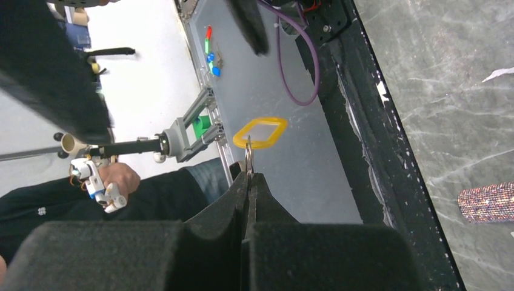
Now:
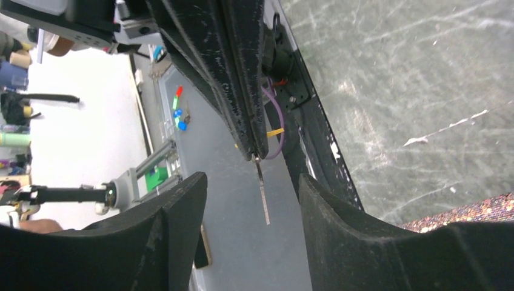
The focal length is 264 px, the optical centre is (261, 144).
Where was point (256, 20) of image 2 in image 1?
moved
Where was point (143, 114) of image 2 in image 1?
[193, 58]
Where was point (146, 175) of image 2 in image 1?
[193, 124]
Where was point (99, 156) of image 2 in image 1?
[161, 103]
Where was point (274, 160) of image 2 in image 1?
[310, 106]
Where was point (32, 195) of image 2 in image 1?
[100, 150]
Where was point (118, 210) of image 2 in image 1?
[174, 158]
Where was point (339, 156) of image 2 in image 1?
[387, 98]
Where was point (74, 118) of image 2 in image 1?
[134, 70]
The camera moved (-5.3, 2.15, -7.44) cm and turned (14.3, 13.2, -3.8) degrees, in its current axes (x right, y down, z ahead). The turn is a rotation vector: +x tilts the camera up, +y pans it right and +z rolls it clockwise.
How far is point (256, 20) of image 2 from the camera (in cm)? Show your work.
Match in image 1: it moved, so can't triangulate
Estimated depth ≈ 10.5 cm
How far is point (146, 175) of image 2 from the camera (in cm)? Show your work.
Match in image 1: (193, 124)
Lens distortion: small
Without the rotation = (193, 124) rotated by (-14.3, -13.2, 3.8) degrees = (121, 185)
Disparity in x = 121 − 146 = -25 px
Pixels from centre = 121 − 261 = -140 px
Depth = (focal length × move right − pixels from centre × move ahead) / disparity = (264 × (-5.3) − (-140) × (-7.44)) / (-25) = (-1399.2 − 1041.6) / (-25) = -2440.8 / (-25) = 97.6 cm
